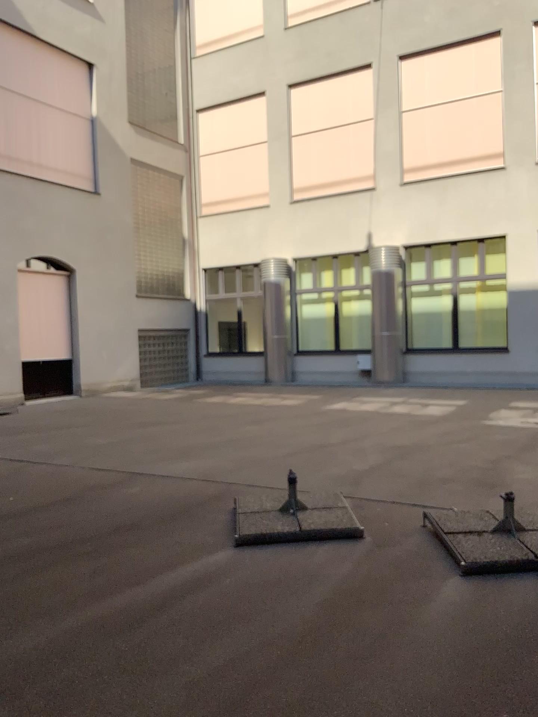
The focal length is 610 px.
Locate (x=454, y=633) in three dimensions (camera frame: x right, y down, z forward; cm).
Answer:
(85, 128, 280)

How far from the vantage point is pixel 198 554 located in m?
3.89

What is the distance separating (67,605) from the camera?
128 inches

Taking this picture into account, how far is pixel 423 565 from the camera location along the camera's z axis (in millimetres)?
3555

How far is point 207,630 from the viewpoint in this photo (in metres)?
2.92

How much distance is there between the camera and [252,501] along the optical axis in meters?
4.88

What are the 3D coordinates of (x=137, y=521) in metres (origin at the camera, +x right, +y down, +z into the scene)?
(-1.00, 1.24, 4.55)

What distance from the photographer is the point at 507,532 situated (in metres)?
3.71

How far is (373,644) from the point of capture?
2.73 metres

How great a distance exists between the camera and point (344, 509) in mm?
4469

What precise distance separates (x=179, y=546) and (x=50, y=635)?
1206 mm

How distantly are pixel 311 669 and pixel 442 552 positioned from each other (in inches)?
58.1

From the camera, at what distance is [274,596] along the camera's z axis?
3242 mm

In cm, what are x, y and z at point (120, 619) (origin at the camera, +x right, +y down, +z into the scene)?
(-76, 133, 307)
